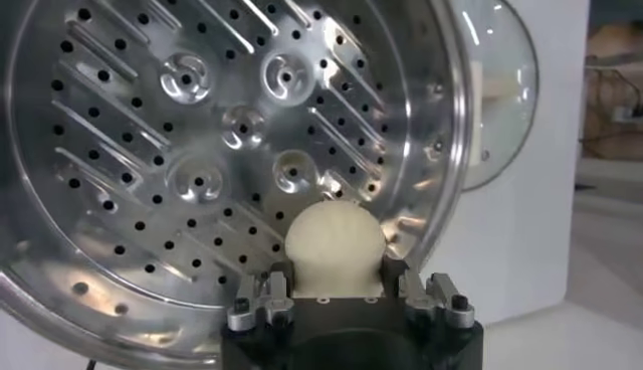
If you stretched a string from the surface at (x=607, y=236) straight to the perforated tray located at (x=202, y=152), how long would it be? Use mm. Answer in JSON.
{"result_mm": 1076}
Going by depth from the camera, is the surface at (x=325, y=262) the nearer one relative to the surface at (x=428, y=170)? Answer in JSON.
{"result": true}
What's the camera's distance to the perforated tray located at (x=202, y=152)? Use mm. Answer in JSON.
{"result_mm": 242}
How far does the surface at (x=325, y=262) sit from the surface at (x=613, y=207)? Use mm. Answer in JSON.
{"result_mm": 1346}
The surface at (x=613, y=207) and the surface at (x=538, y=334): which one is nearer to the camera? Answer in JSON.
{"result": "surface at (x=538, y=334)"}
